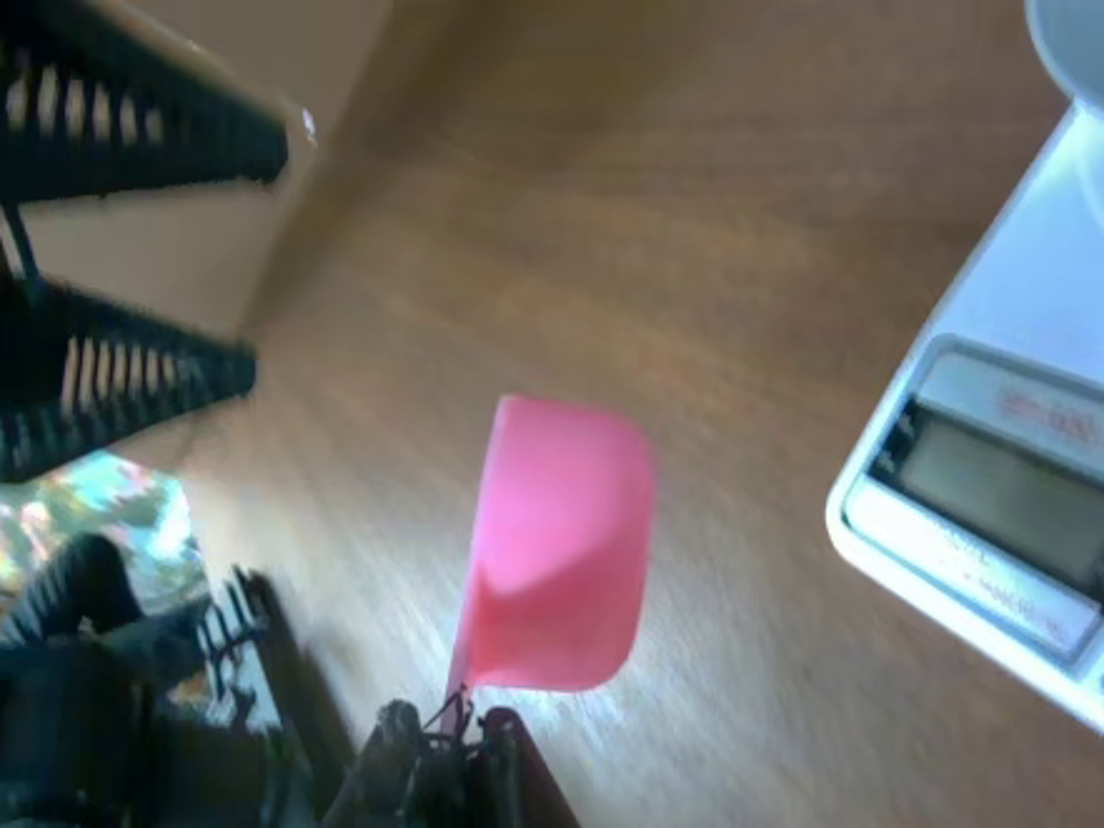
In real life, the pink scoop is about 3.9cm long.
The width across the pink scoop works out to 2.4cm.
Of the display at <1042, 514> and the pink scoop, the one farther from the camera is the display.
